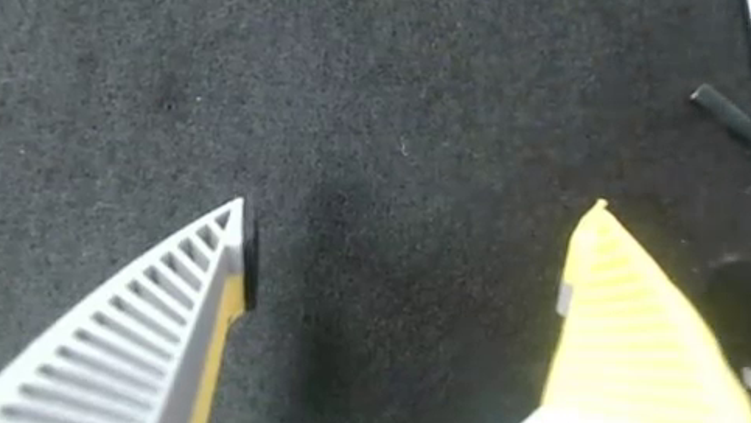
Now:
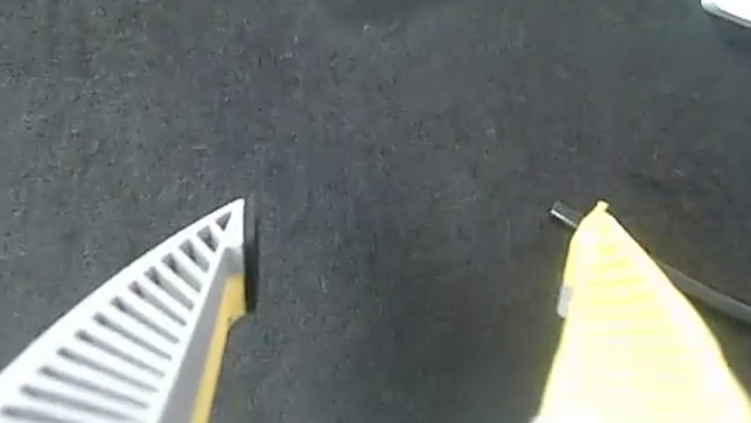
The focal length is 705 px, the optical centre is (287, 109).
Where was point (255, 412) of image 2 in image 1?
[310, 289]
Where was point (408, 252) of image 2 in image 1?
[513, 114]
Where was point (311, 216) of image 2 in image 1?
[393, 60]
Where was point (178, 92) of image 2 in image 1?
out of view
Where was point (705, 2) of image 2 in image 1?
out of view
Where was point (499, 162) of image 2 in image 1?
[643, 9]
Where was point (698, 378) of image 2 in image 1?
on the gripper
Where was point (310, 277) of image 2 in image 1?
[387, 135]
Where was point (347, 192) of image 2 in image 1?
[441, 33]
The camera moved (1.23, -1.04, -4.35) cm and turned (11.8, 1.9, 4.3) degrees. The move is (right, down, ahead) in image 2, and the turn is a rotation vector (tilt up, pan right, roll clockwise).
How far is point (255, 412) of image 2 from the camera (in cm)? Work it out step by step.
Match in image 1: (310, 289)
Lens distortion: small
With the camera's turn undone = (310, 289) rotated by (-11.8, -1.9, -4.3) degrees = (308, 453)
Parallax in x = 308 - 255 = 53 px
Pixels from centre = 308 - 287 = 21 px
Depth = (focal length × move right - pixels from centre × move ahead) / parallax = (705 × 1.23 - 21 × (-4.35)) / 53 = (867.15 - (-91.35)) / 53 = 958.5 / 53 = 18.1 cm
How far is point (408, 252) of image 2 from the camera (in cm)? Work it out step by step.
Match in image 1: (513, 114)
Lens distortion: small
With the camera's turn undone = (513, 114) rotated by (-11.8, -1.9, -4.3) degrees = (497, 244)
Parallax in x = 497 - 408 = 89 px
Pixels from centre = 497 - 287 = 210 px
Depth = (focal length × move right - pixels from centre × move ahead) / parallax = (705 × 1.23 - 210 × (-4.35)) / 89 = (867.15 - (-913.5)) / 89 = 1780.65 / 89 = 20.0 cm
